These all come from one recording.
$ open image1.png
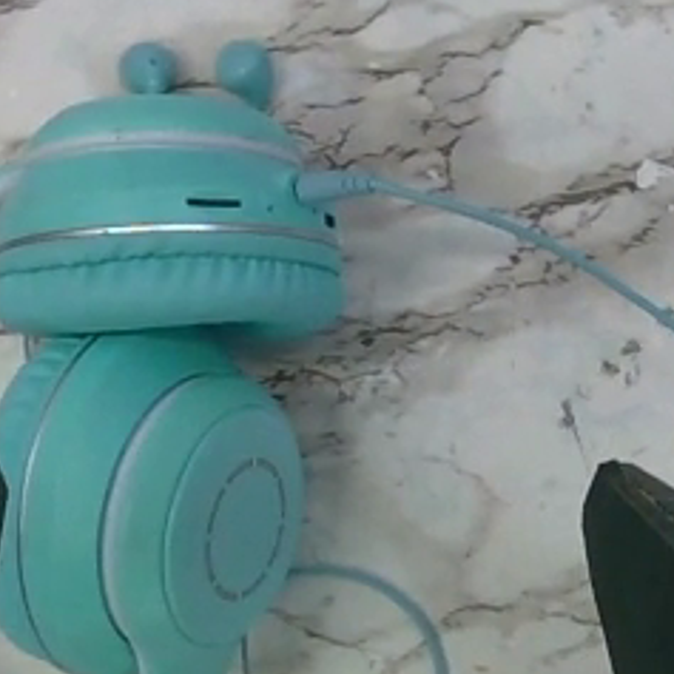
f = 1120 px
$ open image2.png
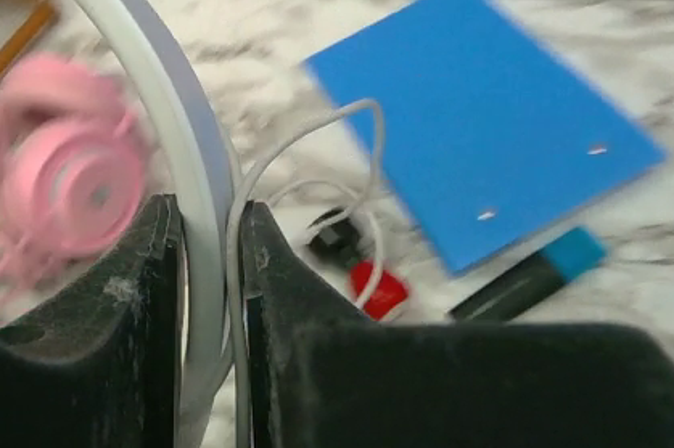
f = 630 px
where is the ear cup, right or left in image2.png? Left
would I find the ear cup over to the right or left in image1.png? Left
